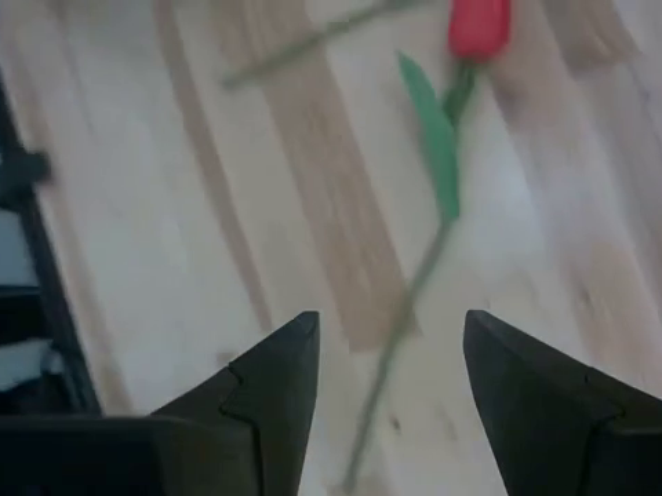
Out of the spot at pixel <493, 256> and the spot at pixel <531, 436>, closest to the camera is the spot at pixel <531, 436>.
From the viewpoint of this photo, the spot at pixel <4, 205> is 34.2 centimeters away.
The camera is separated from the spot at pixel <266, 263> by 29.8 centimeters.
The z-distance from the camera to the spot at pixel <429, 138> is 26.5 centimeters.
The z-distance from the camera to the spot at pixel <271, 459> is 6.6 centimeters.
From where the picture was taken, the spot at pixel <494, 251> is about 26.7 centimeters away.
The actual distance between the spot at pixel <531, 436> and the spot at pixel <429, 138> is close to 21.6 centimeters.
